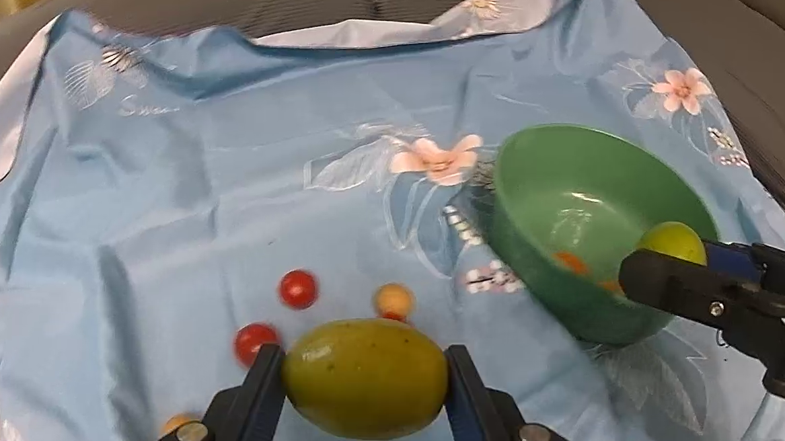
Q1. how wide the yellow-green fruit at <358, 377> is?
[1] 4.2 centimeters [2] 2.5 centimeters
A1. [1] 4.2 centimeters

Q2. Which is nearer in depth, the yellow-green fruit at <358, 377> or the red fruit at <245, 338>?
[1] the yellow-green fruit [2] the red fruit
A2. [1] the yellow-green fruit

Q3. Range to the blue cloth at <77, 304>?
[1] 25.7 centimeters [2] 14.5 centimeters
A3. [1] 25.7 centimeters

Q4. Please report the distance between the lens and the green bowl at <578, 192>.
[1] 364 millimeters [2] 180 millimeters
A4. [1] 364 millimeters

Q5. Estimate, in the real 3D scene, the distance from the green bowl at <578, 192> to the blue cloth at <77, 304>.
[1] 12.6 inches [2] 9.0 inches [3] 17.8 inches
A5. [3] 17.8 inches

